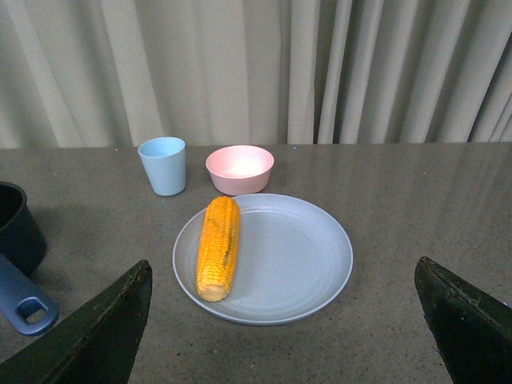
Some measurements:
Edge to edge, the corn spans 46 millimetres.
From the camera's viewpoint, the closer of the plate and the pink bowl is the plate.
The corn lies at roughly 365 millimetres from the camera.
